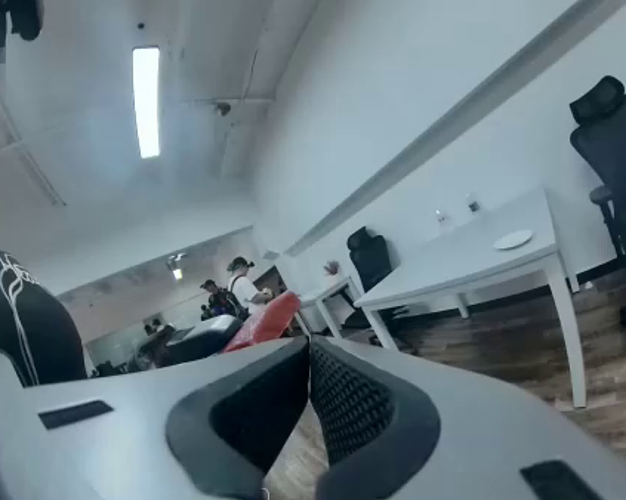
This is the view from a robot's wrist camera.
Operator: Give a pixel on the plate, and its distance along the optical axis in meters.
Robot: [512, 240], 0.66 meters
